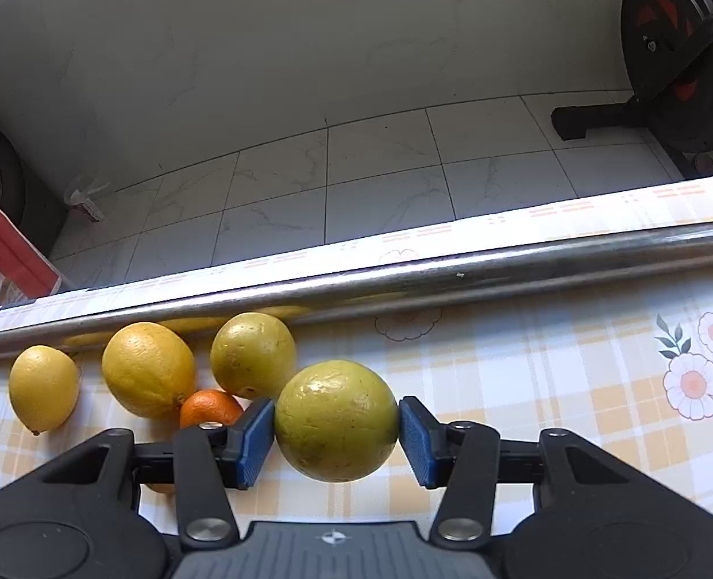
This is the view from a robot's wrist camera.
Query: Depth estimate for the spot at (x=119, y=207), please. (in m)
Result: 1.315 metres or so.
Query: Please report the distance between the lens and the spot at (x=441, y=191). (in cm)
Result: Approximately 97.8 centimetres.
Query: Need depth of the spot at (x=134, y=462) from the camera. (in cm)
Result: Estimated at 7.8 centimetres.
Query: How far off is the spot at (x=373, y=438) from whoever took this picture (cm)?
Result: Looks like 12.4 centimetres.
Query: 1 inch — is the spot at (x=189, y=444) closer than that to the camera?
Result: No
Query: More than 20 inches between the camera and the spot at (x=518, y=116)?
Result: Yes
